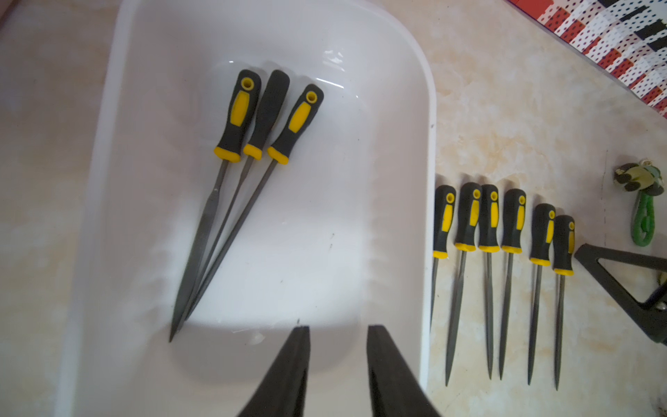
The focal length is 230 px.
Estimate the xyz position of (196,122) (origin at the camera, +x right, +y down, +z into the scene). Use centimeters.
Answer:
(-10.0, -5.5, 16.6)

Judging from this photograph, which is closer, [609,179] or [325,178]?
[325,178]

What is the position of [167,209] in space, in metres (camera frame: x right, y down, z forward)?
(-0.114, 0.002, 0.156)

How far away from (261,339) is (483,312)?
0.209 m

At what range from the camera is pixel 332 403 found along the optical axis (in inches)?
7.07

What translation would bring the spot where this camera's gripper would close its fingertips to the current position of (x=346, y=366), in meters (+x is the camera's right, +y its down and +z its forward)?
(0.007, 0.068, 0.090)

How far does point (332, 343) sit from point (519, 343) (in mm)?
203

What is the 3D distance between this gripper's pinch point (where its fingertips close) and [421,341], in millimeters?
66

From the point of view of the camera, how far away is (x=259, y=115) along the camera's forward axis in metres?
0.162

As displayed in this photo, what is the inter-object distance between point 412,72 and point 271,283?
0.551 ft

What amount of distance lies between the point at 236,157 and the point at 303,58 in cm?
8.6

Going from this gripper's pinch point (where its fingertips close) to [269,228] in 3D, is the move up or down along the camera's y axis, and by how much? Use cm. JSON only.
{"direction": "up", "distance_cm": 3.5}

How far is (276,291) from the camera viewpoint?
0.173 metres

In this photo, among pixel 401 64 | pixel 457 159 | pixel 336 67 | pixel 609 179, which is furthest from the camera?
pixel 609 179

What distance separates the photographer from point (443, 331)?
0.215 meters

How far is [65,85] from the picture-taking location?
0.474 feet

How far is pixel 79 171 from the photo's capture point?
0.144m

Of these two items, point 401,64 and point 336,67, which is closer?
point 401,64

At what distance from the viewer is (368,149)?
8.02 inches

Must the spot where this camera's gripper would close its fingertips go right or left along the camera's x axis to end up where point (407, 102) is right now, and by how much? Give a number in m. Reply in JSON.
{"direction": "right", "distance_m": 0.049}

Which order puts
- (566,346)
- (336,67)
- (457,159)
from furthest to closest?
(566,346), (457,159), (336,67)

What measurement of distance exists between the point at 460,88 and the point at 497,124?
5.7cm

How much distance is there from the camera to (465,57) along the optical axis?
0.813 ft

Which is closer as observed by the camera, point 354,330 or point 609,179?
point 354,330

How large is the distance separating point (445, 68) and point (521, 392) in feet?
1.048

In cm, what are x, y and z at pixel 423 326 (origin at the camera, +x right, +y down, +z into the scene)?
(5.0, 6.5, 13.5)

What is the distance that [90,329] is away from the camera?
10.0 centimetres
